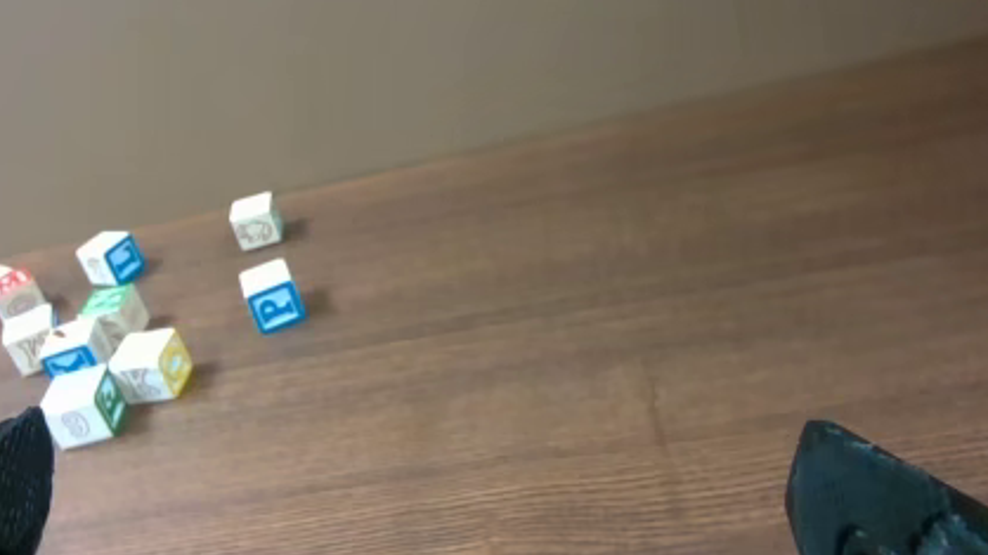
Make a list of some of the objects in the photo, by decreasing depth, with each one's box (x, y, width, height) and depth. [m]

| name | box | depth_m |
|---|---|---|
| white letter cube | [76, 231, 68, 55] | 0.571 |
| white letter cube | [229, 191, 55, 59] | 0.560 |
| white letter cube | [80, 283, 69, 64] | 0.491 |
| white letter cube | [2, 302, 52, 74] | 0.479 |
| white letter cube | [239, 257, 68, 76] | 0.462 |
| white letter cube | [40, 316, 76, 62] | 0.456 |
| white letter cube | [109, 328, 82, 76] | 0.417 |
| white letter cube | [40, 366, 88, 83] | 0.398 |

